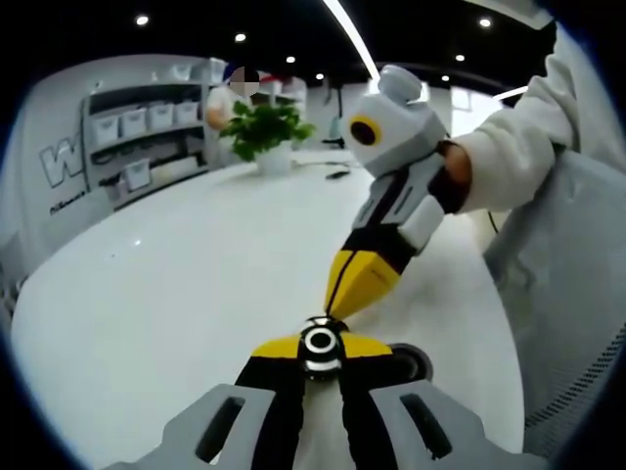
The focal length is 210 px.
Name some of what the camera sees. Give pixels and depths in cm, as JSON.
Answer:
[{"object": "wheel", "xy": [322, 343], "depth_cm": 10.5}]

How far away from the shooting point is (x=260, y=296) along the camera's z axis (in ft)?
0.611

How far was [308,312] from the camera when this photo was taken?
0.167 metres

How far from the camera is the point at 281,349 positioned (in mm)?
90

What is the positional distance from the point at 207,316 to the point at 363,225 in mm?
155

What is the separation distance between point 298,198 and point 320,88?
15.438 feet

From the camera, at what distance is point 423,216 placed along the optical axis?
114mm

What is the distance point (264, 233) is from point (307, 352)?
0.228m

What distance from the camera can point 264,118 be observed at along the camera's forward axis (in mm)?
621

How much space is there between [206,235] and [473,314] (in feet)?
1.235

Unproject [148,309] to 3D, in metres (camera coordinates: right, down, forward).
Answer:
(-0.181, 0.074, 0.158)

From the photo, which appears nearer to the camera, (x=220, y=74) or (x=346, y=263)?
(x=346, y=263)

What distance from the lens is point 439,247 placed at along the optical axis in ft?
0.814

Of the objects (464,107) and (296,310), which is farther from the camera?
(464,107)

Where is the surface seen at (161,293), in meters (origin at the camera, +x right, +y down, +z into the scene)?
(-0.178, 0.061, 0.183)

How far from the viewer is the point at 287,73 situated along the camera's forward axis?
10.997 feet

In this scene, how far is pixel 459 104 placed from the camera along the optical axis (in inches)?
126.04

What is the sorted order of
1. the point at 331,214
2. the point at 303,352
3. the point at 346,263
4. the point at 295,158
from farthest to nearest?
the point at 295,158 > the point at 331,214 > the point at 346,263 > the point at 303,352
